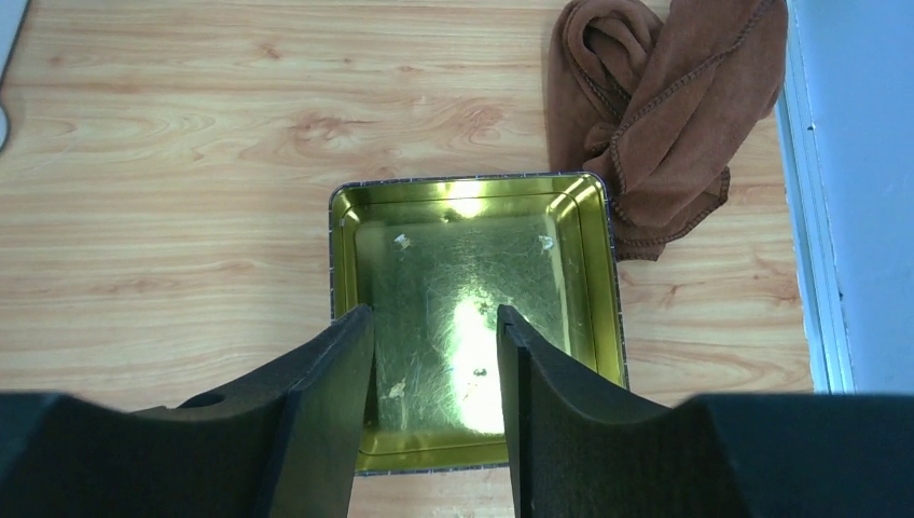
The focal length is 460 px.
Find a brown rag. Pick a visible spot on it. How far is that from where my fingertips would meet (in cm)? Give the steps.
Where the fingertips would meet: pixel (434, 317), depth: about 14.9 cm
Brown rag: pixel (659, 120), depth: about 29.0 cm
Forward = object depth - fingertip depth = 29.0 - 14.9 = 14.1 cm
Right of the fingertips: about 13.6 cm
Down from the fingertips: about -10.5 cm
Total distance = sqrt(forward^2 + right^2 + down^2) = sqrt(14.1^2 + 13.6^2 + (-10.5)^2) = 22.2 cm
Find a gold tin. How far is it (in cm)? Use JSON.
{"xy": [475, 248], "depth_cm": 32.8}
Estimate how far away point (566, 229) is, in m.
0.333
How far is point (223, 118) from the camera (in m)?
0.332
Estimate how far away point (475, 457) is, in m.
0.284
